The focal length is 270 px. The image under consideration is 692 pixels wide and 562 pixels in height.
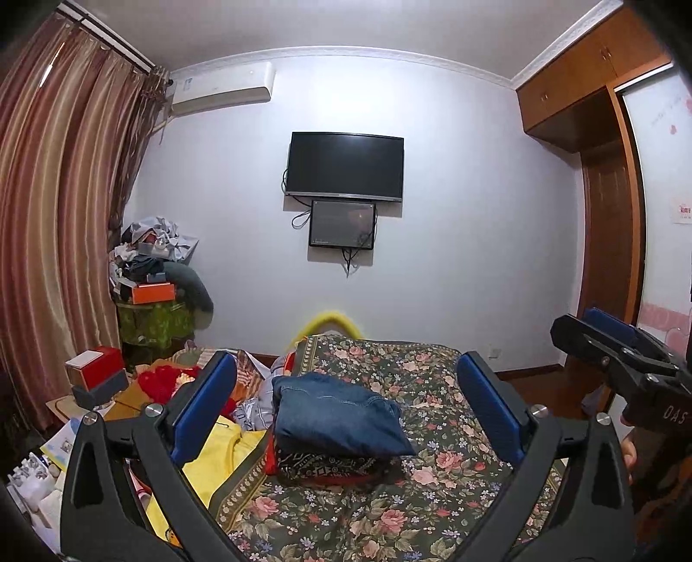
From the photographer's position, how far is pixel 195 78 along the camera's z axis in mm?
1357

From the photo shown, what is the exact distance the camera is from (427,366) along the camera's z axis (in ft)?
2.81

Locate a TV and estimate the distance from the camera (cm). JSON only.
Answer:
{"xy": [345, 167], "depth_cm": 152.2}

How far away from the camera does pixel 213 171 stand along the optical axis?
157.0cm

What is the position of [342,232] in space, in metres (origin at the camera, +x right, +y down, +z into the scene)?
(-0.025, -0.283, 1.565)

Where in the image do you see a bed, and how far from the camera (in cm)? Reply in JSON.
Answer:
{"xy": [433, 458], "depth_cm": 45.1}

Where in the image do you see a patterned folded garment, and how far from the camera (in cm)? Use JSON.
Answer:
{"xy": [328, 467], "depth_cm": 39.3}

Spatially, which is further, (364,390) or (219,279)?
(219,279)

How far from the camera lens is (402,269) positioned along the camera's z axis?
5.487 ft

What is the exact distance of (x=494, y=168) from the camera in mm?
1600

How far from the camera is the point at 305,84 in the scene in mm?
1508

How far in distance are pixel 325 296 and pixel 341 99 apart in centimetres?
136.0

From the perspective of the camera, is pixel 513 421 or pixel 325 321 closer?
pixel 513 421

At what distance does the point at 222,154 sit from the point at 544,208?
2462 millimetres

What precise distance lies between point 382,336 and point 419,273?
48.0cm

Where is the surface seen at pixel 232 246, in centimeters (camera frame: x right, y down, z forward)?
(-74.9, -22.0, 163.0)

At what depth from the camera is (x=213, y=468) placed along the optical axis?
34.9 cm

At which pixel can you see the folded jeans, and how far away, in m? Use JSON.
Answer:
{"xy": [337, 415], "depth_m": 0.427}

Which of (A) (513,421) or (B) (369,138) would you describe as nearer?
(A) (513,421)

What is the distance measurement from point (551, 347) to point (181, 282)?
9.500 feet

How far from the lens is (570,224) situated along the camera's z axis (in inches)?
65.53
